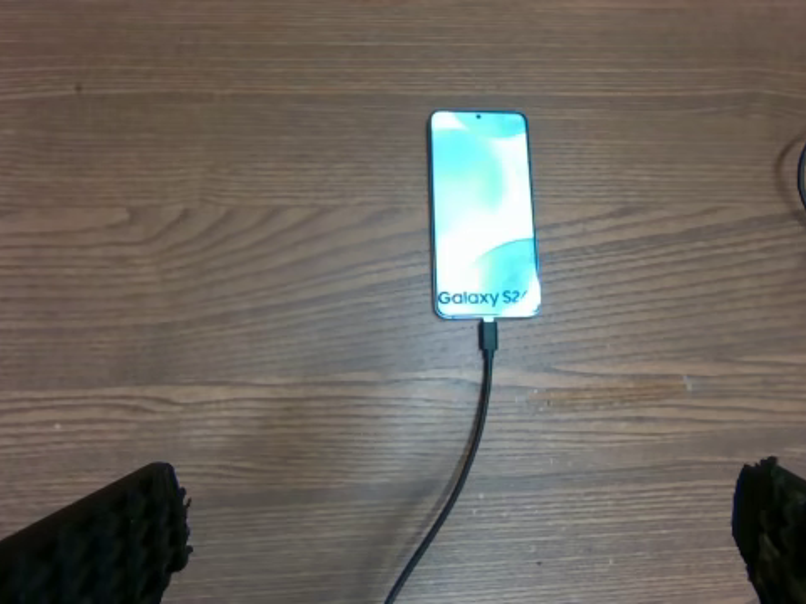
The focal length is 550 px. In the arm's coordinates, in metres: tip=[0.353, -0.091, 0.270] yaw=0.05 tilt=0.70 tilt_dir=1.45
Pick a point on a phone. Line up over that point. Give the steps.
Phone: at (487, 286)
Where the gripper would land: (389, 446)
Offset right in the image ≈ 0.065 m
Offset up in the image ≈ 0.110 m
Image right, in the arm's axes = (cos(yaw), sin(yaw)) = (cos(0.05), sin(0.05)) = (0.999, 0.050)
Image up, in the arm's axes = (-sin(yaw), cos(yaw)) = (-0.050, 0.999)
Move = offset right × image right + offset up × image up = 0.065 × (0.999, 0.050) + 0.110 × (-0.050, 0.999) = (0.059, 0.113) m
Goal = tip + move = (0.353, -0.091) + (0.059, 0.113) = (0.412, 0.022) m
Length of the move = √(0.059² + 0.113²) = 0.127 m
Lined up before the move (within 0.02 m)? 0.127 ≥ 0.02, so no
